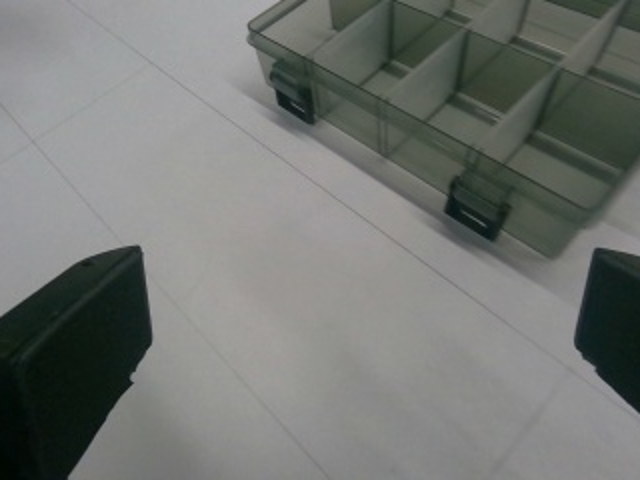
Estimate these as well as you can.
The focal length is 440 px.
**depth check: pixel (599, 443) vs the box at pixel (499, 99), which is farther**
the box at pixel (499, 99)

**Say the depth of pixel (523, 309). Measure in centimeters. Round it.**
18cm

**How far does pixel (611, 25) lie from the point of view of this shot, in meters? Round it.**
0.22m

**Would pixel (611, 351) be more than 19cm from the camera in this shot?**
nope

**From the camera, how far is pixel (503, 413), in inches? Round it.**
6in

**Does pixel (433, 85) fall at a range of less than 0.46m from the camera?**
yep

